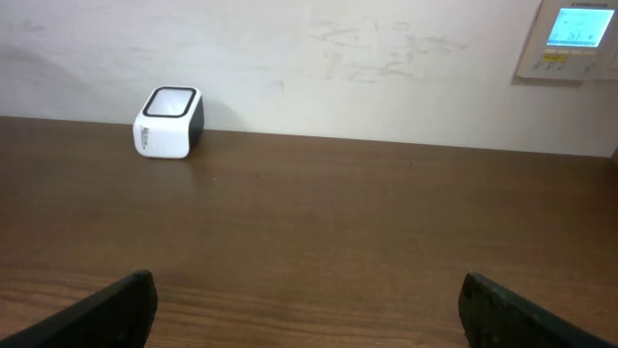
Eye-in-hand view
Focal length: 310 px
| the surface at (x=21, y=89) distance from viewpoint (cm) | 62.7 |
| the surface at (x=384, y=301) to the surface at (x=483, y=72) dist (cm) | 46.1 |
| depth reading for the surface at (x=98, y=256) (cm) | 32.6 |
| depth reading for the surface at (x=141, y=20) (cm) | 54.8 |
| further back: the surface at (x=253, y=110) or the surface at (x=384, y=301) | surface at (x=253, y=110) |
| nearer of the surface at (x=483, y=72) and the surface at (x=221, y=324) | surface at (x=221, y=324) |
| distance from the surface at (x=253, y=110) to the surface at (x=98, y=256) (cm) | 37.6 |
| measured distance the surface at (x=141, y=20) to the surface at (x=221, y=324) (cm) | 53.4 |
